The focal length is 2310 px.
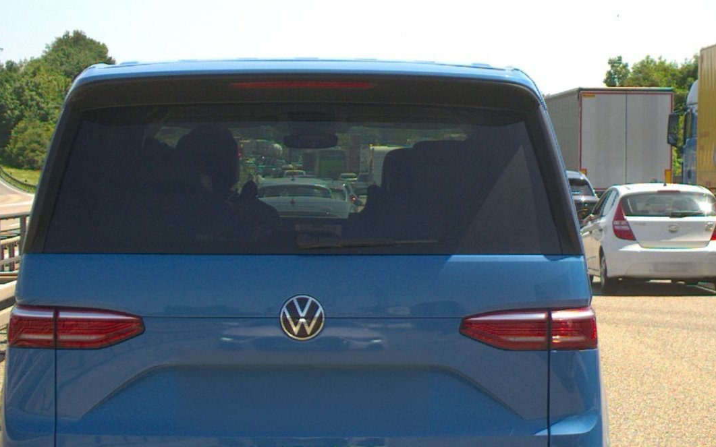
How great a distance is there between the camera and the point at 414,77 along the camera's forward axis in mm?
7030

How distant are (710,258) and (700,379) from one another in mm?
12982

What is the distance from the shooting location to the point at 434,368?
6.72 metres

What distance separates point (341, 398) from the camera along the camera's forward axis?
6.81 meters

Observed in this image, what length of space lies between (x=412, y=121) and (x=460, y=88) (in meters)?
0.19

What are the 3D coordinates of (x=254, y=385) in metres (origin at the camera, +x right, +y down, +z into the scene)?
(-0.30, 0.47, 6.74)

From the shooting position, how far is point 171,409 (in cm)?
674

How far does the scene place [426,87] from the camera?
6683 mm

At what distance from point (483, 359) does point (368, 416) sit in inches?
14.7

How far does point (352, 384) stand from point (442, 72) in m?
1.19

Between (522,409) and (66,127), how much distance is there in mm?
1586

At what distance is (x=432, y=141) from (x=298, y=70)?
0.61m

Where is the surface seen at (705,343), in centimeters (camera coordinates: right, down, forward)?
(322, 110, 2142)

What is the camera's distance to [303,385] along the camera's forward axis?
6.74m

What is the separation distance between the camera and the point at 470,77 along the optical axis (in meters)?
7.37

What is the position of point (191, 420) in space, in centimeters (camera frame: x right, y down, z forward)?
(-49, 57, 674)

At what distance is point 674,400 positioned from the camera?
52.1 ft

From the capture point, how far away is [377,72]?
24.3 ft
